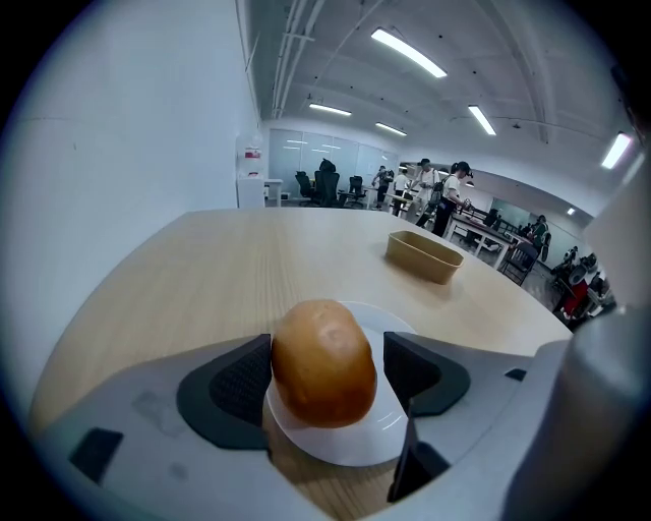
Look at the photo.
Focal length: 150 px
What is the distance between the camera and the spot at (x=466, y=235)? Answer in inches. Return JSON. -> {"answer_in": 138.9}
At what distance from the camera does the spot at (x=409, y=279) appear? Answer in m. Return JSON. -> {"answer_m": 0.250}
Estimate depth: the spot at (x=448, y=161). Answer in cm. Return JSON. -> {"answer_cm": 344.0}
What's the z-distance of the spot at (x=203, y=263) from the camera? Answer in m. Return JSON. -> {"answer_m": 0.225}
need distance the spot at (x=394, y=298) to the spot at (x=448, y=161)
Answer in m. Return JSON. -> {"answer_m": 5.719}
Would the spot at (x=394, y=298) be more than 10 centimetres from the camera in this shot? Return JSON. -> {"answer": true}
